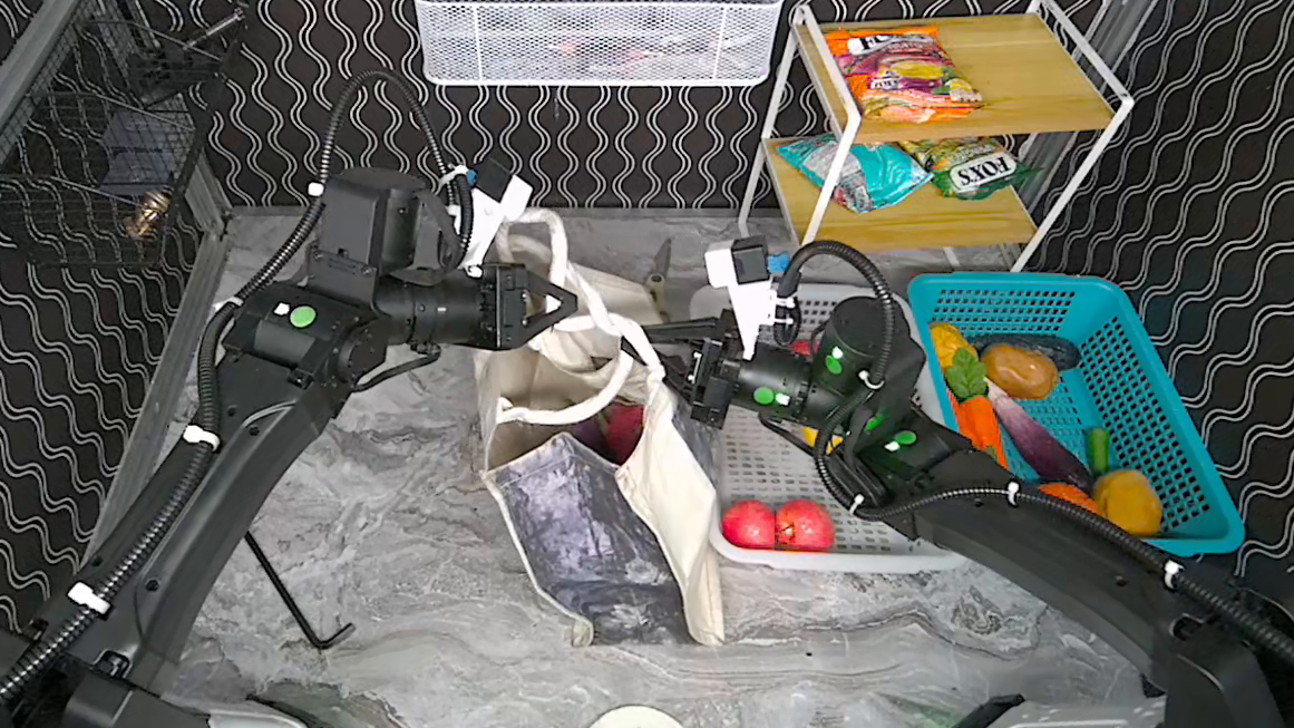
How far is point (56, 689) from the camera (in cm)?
38.8
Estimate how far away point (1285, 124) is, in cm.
77.2
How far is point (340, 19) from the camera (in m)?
1.04
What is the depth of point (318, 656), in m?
0.84
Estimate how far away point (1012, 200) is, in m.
1.02
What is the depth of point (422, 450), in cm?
98.5
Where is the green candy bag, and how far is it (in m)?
(973, 167), 1.019 m
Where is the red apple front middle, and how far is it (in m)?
(801, 525), 0.867 m
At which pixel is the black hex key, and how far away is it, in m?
(255, 542), 0.913 m
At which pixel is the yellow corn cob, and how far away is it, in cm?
(950, 339), 102.1 cm
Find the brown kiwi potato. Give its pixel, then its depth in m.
(1031, 378), 1.000 m
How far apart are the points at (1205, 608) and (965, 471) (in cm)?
15.7
